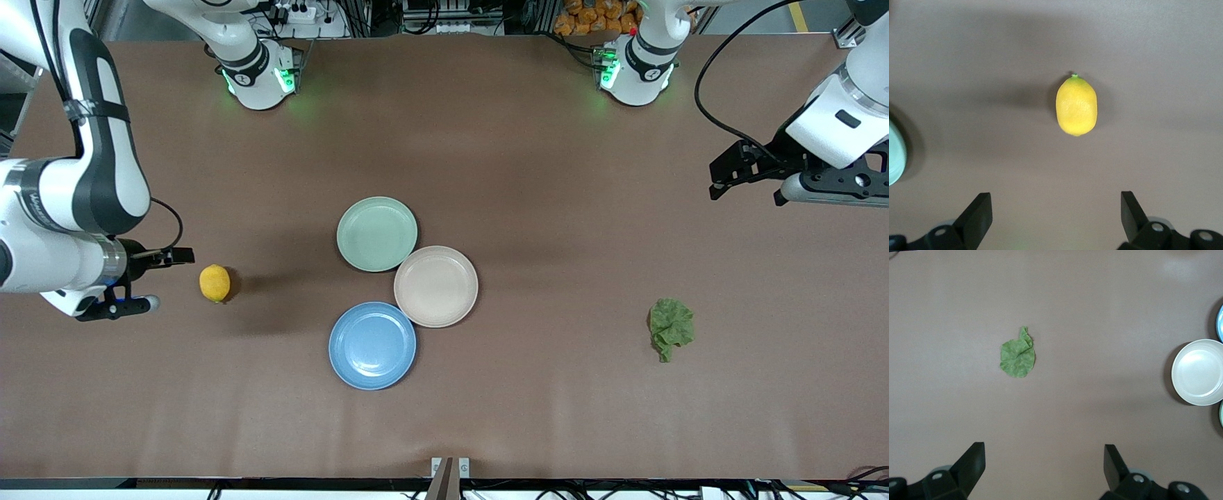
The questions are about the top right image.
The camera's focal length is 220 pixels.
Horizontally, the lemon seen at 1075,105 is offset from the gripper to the right.
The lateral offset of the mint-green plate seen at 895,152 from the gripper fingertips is 305 mm left.
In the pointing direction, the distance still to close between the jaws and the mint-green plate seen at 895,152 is 230 mm.
